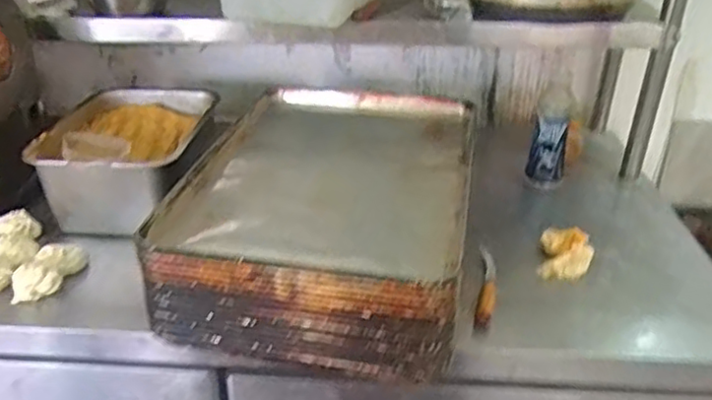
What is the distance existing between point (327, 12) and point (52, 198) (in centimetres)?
55.7

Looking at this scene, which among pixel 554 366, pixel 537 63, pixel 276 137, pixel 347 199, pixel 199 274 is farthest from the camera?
pixel 537 63

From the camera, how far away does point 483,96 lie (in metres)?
1.57

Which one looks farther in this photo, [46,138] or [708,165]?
[708,165]

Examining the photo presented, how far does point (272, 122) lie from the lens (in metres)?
1.23

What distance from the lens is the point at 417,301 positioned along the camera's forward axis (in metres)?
0.74

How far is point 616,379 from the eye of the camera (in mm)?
894

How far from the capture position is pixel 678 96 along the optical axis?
1562 millimetres

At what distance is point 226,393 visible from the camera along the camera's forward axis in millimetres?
943

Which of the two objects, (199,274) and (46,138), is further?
(46,138)

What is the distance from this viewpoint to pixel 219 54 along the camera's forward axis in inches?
61.88

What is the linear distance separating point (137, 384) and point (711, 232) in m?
1.38

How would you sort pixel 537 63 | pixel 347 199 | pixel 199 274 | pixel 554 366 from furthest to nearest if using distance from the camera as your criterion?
pixel 537 63 → pixel 347 199 → pixel 554 366 → pixel 199 274

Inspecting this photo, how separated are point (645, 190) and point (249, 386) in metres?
0.87

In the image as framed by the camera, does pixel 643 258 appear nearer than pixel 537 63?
Yes

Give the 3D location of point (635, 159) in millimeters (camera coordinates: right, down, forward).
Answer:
(534, -77, 1296)

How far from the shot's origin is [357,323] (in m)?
0.77

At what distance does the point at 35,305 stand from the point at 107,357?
14.3 cm

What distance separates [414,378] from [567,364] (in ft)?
0.75

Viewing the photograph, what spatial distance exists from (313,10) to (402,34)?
0.634 ft

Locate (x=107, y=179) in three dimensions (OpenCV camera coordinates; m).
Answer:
(-0.400, -0.032, 1.044)

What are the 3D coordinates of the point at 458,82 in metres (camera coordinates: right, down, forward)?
(0.237, -0.273, 1.566)

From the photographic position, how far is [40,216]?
3.892 ft
